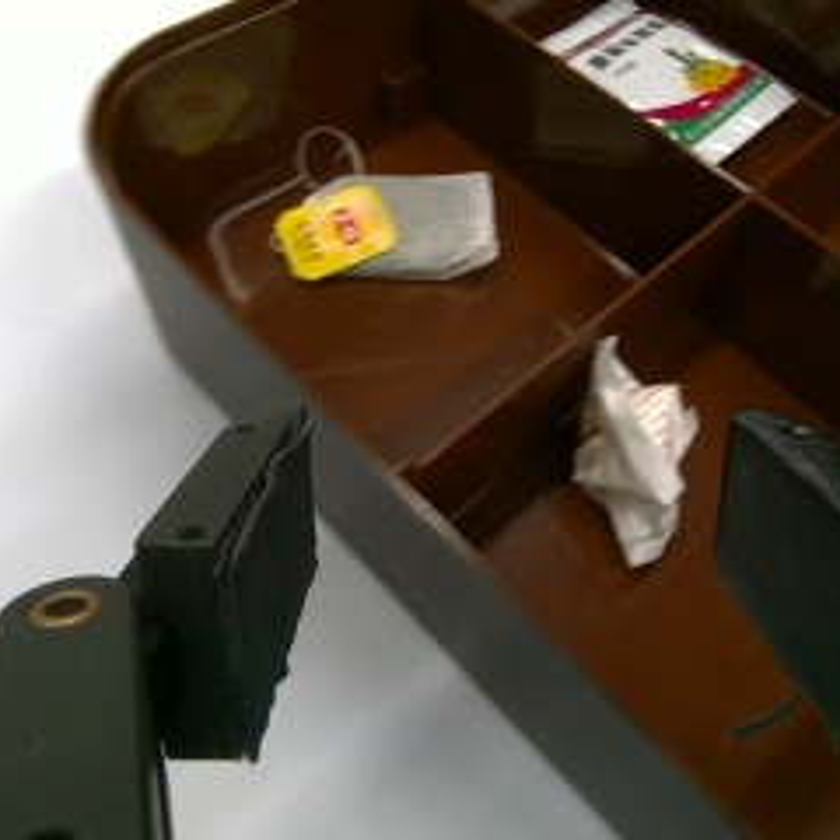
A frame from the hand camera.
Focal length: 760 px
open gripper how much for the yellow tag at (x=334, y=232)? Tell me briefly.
Looks like 0.033 meters.
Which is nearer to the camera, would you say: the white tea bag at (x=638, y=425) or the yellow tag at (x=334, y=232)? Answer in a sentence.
The white tea bag sits closer.
